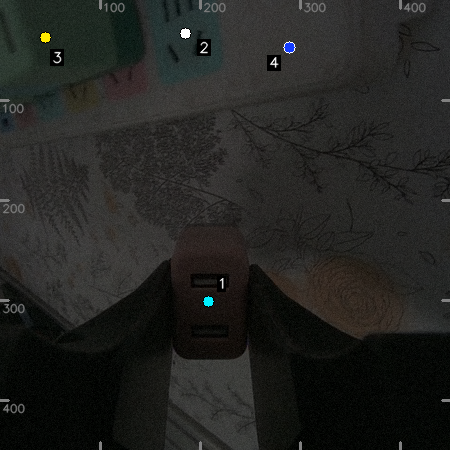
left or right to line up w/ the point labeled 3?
Looks like left.
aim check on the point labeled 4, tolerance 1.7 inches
Nope
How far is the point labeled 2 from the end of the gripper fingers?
About 3 inches from the point labeled 2.
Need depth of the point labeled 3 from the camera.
The point labeled 3 sits about 5 inches away.
